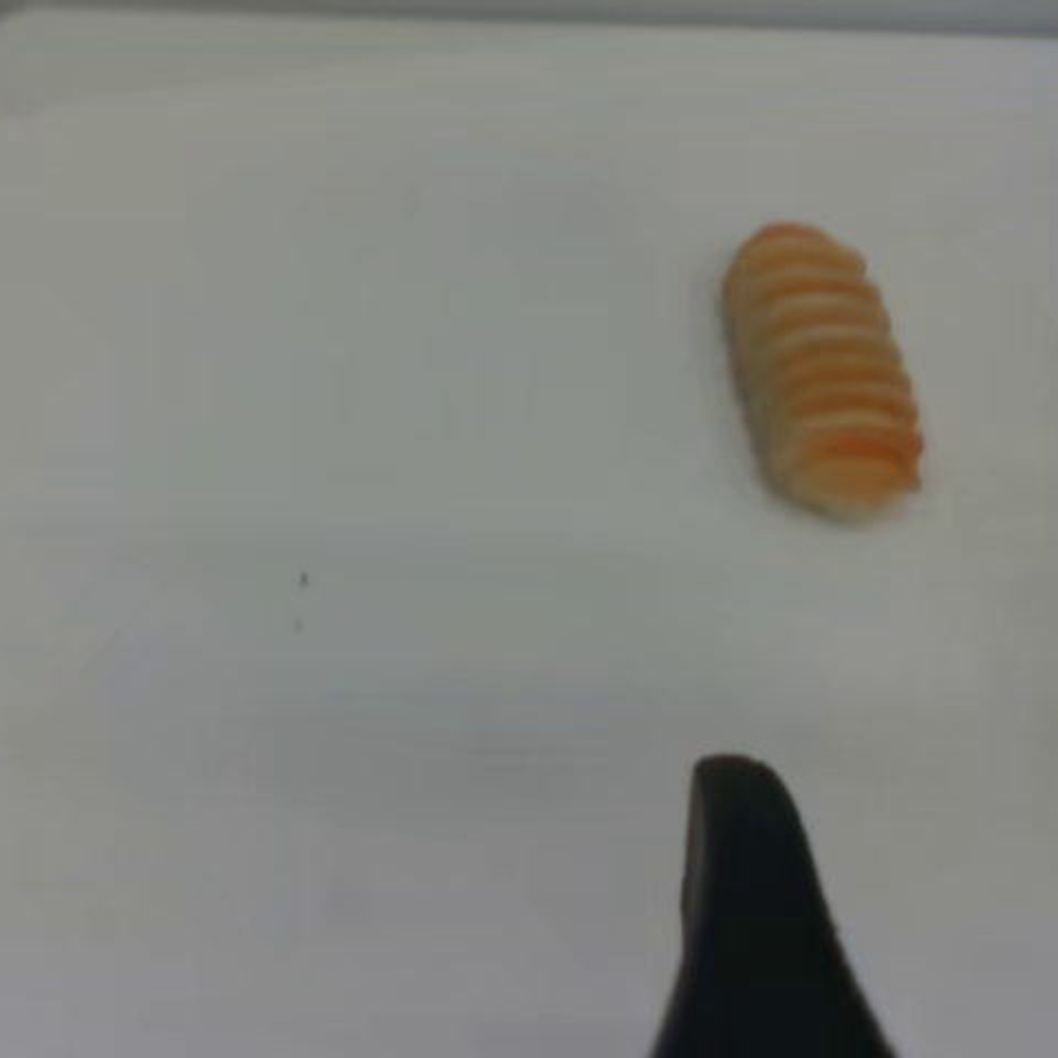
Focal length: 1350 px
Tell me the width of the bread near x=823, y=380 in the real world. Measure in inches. 2.6
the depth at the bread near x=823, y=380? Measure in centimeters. 53.6
